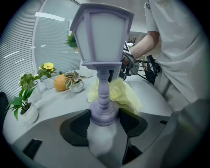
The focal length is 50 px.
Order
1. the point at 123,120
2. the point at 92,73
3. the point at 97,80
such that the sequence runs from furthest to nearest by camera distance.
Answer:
1. the point at 92,73
2. the point at 97,80
3. the point at 123,120

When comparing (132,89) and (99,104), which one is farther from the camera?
(132,89)

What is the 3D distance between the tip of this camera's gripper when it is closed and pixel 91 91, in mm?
64

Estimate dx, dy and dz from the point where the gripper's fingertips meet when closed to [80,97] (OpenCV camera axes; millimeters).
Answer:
(-98, -7, 52)

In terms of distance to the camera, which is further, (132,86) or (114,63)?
(132,86)

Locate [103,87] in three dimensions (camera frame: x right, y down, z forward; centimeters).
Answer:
(-0.3, 0.4, 6.9)

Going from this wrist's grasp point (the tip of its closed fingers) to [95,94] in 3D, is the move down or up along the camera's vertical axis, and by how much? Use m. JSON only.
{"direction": "up", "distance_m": 0.026}

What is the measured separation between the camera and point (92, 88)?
0.443 ft

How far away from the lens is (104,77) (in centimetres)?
6.3

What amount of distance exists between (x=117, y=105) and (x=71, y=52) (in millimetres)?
1032

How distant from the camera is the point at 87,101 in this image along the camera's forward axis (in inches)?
5.68

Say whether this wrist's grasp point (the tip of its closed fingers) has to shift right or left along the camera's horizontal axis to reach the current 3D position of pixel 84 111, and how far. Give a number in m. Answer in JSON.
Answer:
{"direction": "left", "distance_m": 0.043}

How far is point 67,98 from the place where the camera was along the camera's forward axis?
152 mm

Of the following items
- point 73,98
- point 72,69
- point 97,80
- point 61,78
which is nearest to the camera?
point 97,80

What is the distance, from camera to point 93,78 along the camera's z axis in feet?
1.13

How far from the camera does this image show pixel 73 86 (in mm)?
162

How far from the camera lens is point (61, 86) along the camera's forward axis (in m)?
0.18

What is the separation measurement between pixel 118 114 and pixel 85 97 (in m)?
0.12

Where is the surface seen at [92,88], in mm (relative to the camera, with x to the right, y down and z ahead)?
(-35, 12, 134)

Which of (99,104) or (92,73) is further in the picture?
(92,73)

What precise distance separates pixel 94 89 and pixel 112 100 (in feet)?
0.19

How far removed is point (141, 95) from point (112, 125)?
157 millimetres

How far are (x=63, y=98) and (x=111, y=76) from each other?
7.31 inches

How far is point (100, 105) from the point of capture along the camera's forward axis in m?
0.08

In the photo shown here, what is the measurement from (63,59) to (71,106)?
0.83 metres

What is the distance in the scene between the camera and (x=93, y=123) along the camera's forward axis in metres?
0.09

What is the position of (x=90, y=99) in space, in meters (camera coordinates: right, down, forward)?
(-0.043, 0.043, 0.135)
